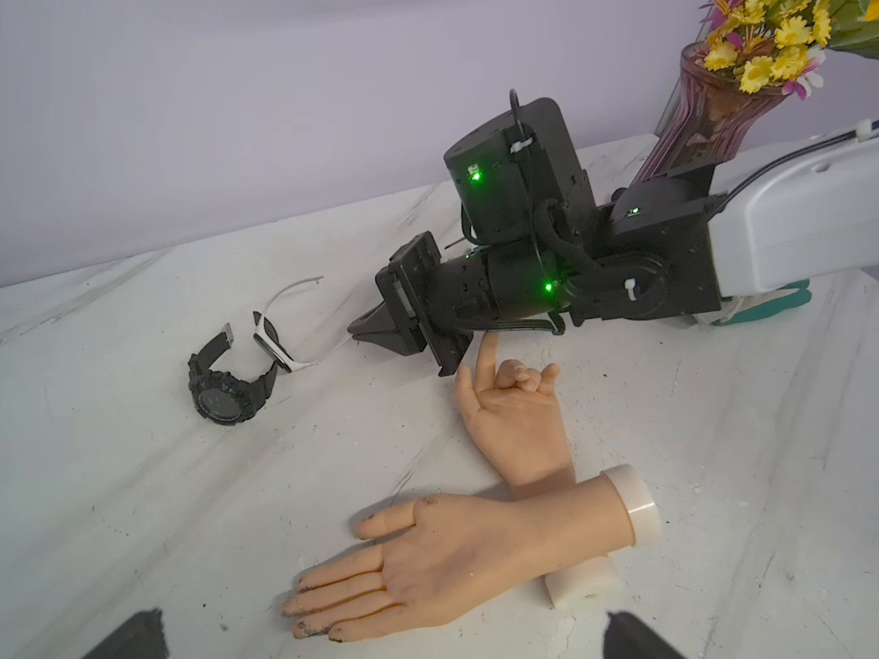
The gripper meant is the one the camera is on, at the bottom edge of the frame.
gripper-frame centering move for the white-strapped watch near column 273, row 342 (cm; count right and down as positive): (-12, 8)
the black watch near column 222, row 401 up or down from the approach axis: down
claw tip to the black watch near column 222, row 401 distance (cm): 33
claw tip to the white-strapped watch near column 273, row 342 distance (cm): 40
